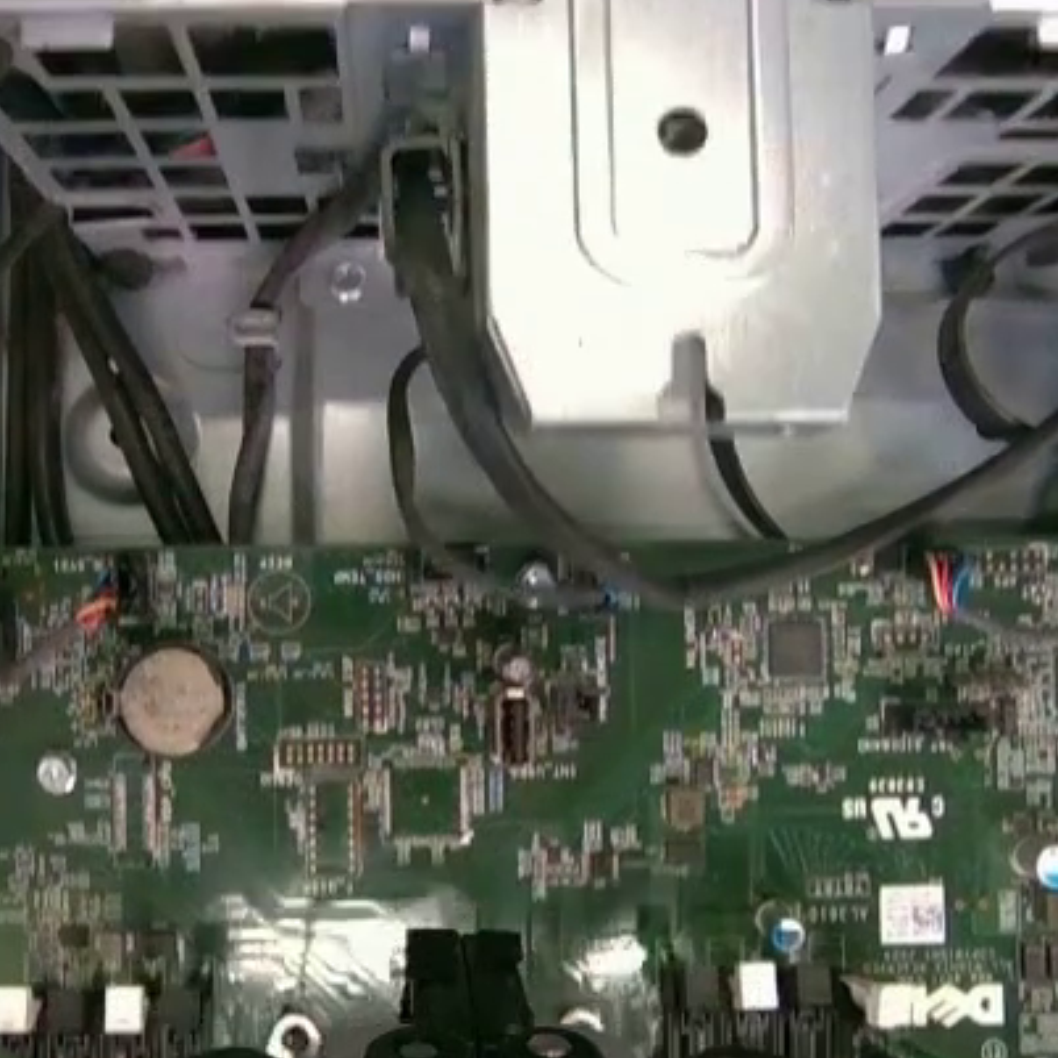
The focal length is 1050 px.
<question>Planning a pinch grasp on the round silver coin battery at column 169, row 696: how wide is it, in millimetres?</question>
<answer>Best guess: 21 millimetres.</answer>
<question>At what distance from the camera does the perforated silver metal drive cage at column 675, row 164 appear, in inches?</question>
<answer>About 5.0 inches from the camera.</answer>
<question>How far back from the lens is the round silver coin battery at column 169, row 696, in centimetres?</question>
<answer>I'd estimate 19.9 centimetres.</answer>
